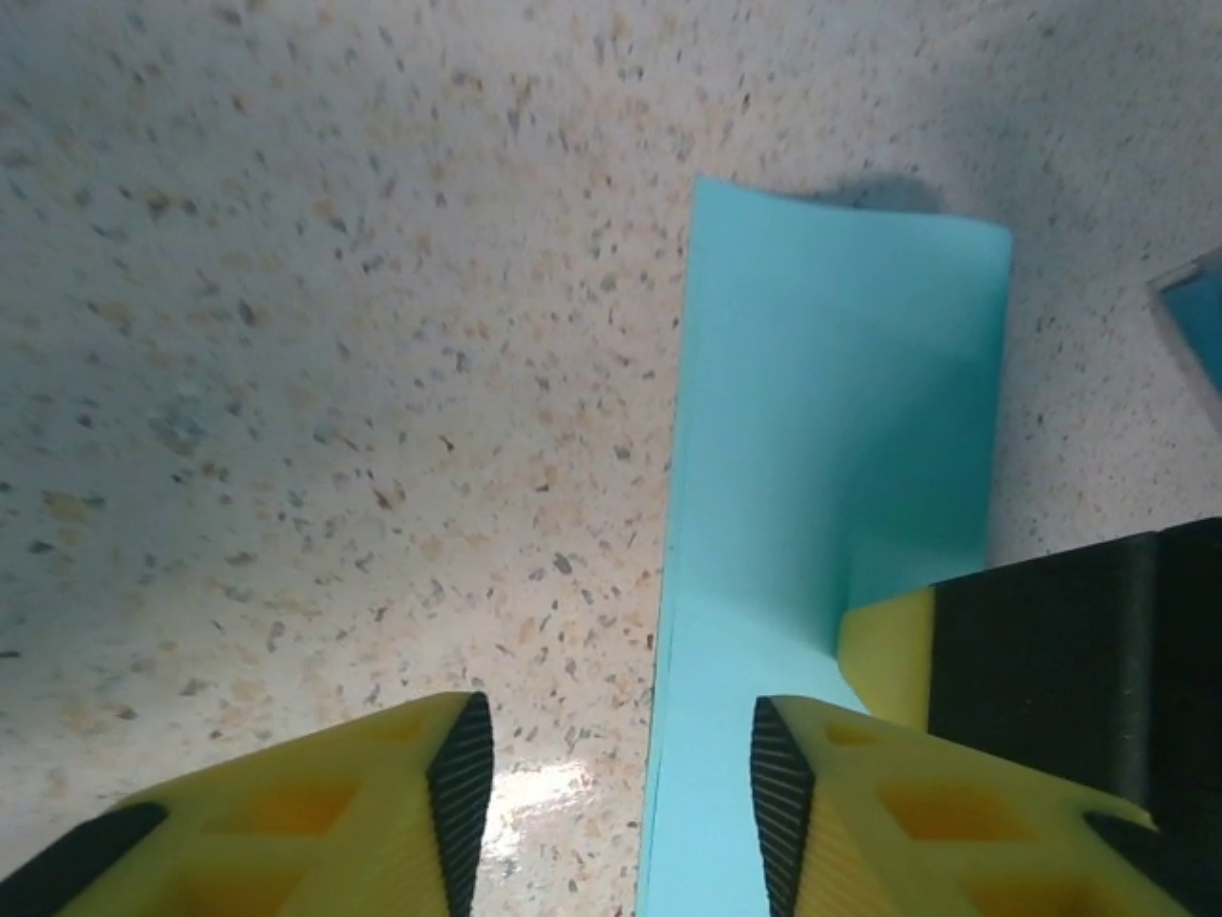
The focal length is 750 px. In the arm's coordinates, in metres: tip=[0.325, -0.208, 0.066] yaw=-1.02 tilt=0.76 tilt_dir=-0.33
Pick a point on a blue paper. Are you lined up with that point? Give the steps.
Blue paper: pixel (842, 362)
Where the gripper would land if it went straight down: (449, 637)
Offset right in the picture ≈ 0.108 m
Offset up in the picture ≈ 0.058 m
Picture right, in the arm's axes = (cos(yaw), sin(yaw)) = (cos(-1.02), sin(-1.02)) = (0.523, -0.852)
Picture up, in the arm's axes = (-sin(yaw), cos(yaw)) = (0.852, 0.523)
Move = offset right × picture right + offset up × picture up = 0.108 × (0.523, -0.852) + 0.058 × (0.852, 0.523) = (0.106, -0.062) m
New position = tip + move = (0.325, -0.208) + (0.106, -0.062) = (0.431, -0.270) m
Distance to move = √(0.106² + (-0.062)²) = 0.123 m
Lined up (within 0.02 m)? 0.123 ≥ 0.02, so no
